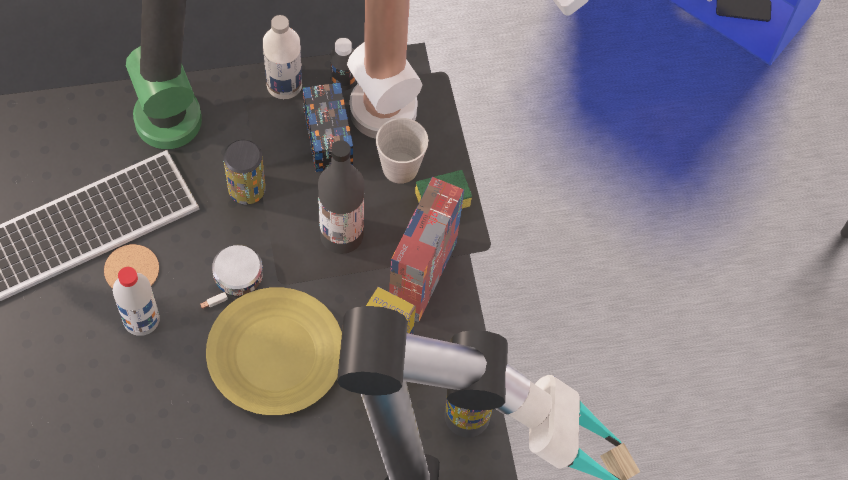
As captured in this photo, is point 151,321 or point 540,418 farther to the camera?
point 151,321

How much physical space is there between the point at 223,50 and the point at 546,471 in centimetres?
117.5

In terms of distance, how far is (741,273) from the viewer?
3.55m

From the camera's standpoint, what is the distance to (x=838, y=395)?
341.7 centimetres

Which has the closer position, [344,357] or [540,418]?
[344,357]

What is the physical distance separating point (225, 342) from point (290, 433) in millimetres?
193

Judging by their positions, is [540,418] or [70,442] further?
[70,442]

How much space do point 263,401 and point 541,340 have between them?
1.16 metres

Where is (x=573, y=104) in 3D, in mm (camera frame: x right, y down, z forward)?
(381, -345, 3739)

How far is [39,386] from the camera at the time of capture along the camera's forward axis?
7.955ft

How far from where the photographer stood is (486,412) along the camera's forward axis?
2333 mm

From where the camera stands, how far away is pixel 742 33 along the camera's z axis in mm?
3853

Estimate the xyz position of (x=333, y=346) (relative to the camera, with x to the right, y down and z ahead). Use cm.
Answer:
(-15.2, 17.9, 246.4)

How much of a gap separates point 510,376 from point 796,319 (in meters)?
1.70

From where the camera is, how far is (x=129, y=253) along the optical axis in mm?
2535

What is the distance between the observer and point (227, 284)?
2.48m

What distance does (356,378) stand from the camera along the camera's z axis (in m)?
1.76
